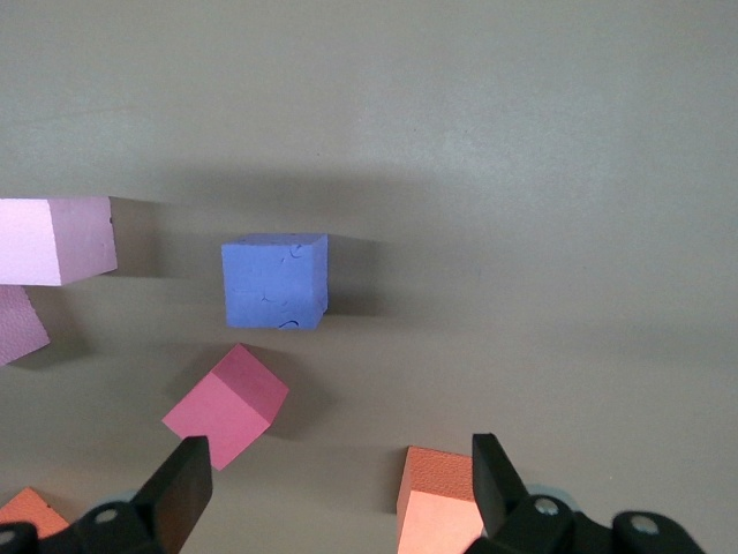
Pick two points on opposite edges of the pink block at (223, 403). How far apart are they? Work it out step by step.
Actual size ≈ 5.8 cm
Opposite edges: (200, 380), (257, 436)
Size in the image = √((257 − 200)² + (436 − 380)²) = 80 px
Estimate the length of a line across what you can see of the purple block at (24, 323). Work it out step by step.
Actual size ≈ 5.5 cm
Opposite edges: (24, 291), (24, 354)
Size in the image = 354 − 291 = 63 px
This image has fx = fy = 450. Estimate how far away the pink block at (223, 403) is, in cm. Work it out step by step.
Distance from the camera = focal length × actual size / size in the image = 450 × 5.8 / 80 = 32.6 cm
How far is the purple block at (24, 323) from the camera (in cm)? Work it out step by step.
Distance from the camera = focal length × actual size / size in the image = 450 × 5.5 / 63 = 39.3 cm
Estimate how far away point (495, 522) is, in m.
0.119
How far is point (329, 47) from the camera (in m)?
0.320
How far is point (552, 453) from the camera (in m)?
0.383
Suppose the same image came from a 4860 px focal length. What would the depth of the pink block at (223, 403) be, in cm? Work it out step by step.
Distance from the camera = focal length × actual size / size in the image = 4860 × 5.8 / 80 = 352.4 cm
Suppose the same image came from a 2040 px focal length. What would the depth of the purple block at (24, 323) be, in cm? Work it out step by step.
Distance from the camera = focal length × actual size / size in the image = 2040 × 5.5 / 63 = 178.1 cm
